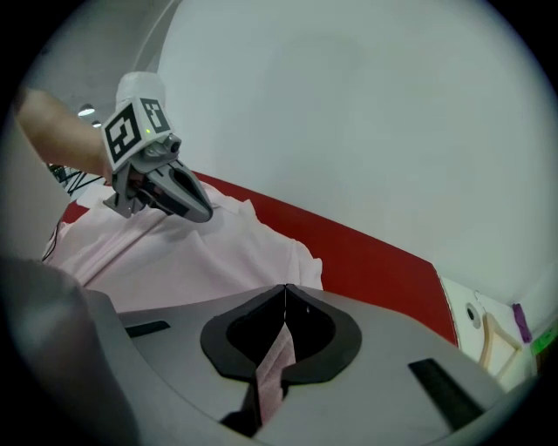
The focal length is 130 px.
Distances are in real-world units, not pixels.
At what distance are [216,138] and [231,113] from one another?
4.03 inches

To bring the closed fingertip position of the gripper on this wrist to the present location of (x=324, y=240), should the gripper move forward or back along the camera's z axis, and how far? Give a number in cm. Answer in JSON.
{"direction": "forward", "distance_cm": 14.4}

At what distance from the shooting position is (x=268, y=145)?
30.1 cm

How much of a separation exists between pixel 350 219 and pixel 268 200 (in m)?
0.210

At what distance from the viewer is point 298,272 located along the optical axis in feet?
0.544

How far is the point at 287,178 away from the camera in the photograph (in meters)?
0.316

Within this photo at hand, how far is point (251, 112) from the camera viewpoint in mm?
280

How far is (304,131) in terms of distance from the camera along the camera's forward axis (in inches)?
9.78

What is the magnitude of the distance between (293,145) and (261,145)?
0.289 ft

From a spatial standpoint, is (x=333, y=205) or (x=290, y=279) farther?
(x=333, y=205)

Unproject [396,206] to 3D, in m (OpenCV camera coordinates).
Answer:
(0.226, -0.031, 0.220)

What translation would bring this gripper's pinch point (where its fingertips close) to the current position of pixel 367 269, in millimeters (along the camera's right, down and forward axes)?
(150, 31, 93)

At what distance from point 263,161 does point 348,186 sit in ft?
0.714

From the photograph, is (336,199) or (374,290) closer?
(374,290)

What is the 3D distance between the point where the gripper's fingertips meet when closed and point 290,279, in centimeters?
5.3

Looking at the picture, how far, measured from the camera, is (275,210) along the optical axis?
0.319 m

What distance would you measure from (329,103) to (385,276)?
0.342 metres

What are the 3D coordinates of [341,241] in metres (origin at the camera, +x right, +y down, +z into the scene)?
(0.116, 0.042, 0.255)

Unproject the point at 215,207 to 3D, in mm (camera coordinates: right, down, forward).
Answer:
(-155, -30, 277)

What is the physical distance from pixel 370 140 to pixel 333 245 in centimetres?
21.3

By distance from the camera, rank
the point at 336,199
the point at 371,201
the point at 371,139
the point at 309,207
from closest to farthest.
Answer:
the point at 371,139, the point at 371,201, the point at 336,199, the point at 309,207

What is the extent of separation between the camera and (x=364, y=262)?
0.213m

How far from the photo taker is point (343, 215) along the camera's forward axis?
286 mm

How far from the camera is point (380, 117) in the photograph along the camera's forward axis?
0.170 meters

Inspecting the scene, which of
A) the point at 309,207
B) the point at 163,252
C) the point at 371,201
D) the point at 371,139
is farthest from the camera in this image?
the point at 309,207

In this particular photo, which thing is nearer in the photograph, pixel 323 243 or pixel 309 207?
pixel 323 243

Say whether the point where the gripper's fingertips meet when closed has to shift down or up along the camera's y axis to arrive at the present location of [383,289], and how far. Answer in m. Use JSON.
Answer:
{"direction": "down", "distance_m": 0.056}
